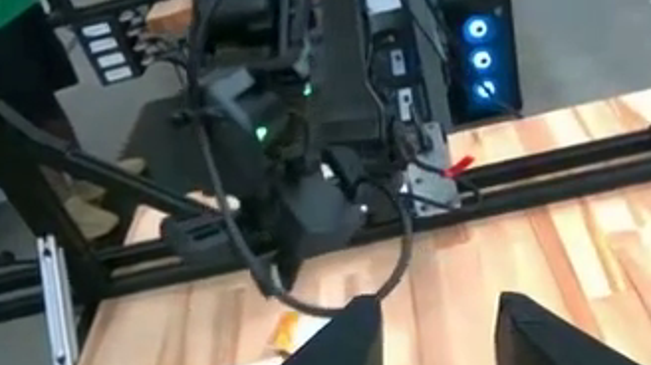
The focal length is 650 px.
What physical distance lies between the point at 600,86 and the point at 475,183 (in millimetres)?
1950

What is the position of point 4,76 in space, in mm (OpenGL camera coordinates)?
(-900, 297, -1937)

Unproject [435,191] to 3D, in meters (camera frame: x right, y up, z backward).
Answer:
(0.128, -0.011, -0.735)

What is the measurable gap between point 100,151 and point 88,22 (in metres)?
1.19

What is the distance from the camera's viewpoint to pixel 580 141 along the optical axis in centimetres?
77.6

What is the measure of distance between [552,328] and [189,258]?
17.47 inches

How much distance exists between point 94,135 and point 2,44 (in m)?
1.16

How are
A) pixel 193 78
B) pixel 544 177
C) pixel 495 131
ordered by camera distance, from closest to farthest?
pixel 193 78 → pixel 544 177 → pixel 495 131

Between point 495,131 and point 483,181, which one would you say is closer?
point 483,181

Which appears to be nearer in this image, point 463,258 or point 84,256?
point 463,258

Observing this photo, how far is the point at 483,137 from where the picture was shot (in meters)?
0.84

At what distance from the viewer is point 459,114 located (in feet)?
7.95

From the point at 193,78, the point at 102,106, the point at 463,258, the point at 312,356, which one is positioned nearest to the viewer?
the point at 312,356

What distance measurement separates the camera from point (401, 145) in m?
0.68

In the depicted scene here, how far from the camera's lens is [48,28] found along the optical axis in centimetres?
200.8

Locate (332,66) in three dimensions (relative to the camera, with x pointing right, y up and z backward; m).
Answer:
(0.008, 0.099, -0.561)

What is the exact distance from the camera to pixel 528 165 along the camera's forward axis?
0.74 m

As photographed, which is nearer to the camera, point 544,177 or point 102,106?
point 544,177

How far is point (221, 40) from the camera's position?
18.69 inches

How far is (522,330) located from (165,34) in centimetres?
173.1

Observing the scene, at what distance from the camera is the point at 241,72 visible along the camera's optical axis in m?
0.46

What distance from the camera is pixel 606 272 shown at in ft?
1.99

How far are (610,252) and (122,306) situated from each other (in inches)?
21.78
